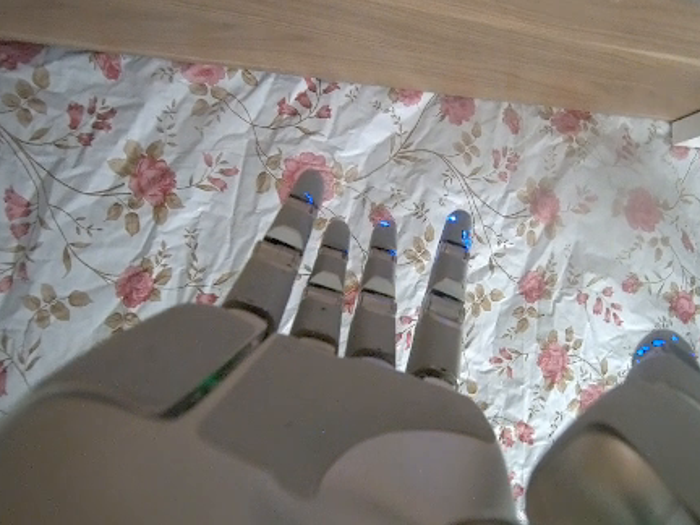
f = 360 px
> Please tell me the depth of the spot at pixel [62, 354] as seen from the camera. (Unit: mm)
approximately 501 millimeters
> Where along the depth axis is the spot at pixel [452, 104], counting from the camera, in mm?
approximately 566 millimeters
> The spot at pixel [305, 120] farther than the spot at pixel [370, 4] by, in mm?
approximately 149 millimeters
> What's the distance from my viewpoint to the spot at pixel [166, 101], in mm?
approximately 521 millimeters
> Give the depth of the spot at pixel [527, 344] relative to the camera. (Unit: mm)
approximately 535 millimeters
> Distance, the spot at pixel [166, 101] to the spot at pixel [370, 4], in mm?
approximately 292 millimeters
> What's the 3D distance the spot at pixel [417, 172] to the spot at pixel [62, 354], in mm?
approximately 504 millimeters
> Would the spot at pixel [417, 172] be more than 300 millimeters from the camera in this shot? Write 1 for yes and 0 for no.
1
